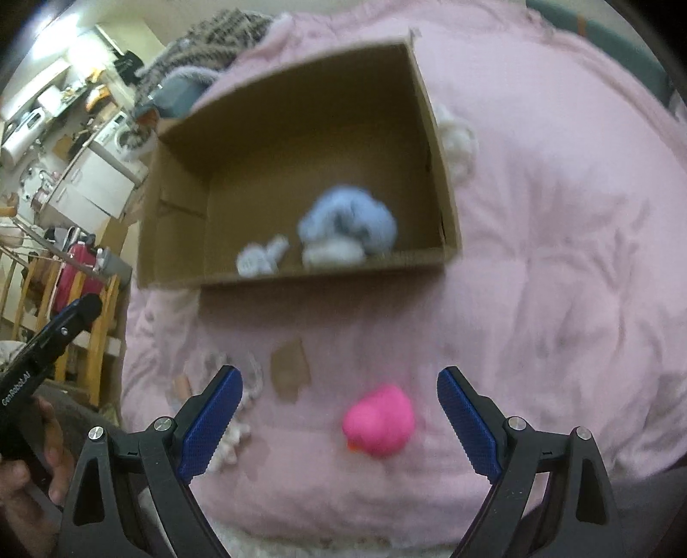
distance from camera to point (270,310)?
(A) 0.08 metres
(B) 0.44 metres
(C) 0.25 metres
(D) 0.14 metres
(C)

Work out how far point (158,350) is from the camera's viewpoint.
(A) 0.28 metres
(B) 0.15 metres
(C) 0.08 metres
(A)

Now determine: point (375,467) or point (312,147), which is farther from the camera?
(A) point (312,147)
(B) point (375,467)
(A)

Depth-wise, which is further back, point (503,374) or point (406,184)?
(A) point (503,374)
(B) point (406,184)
(B)

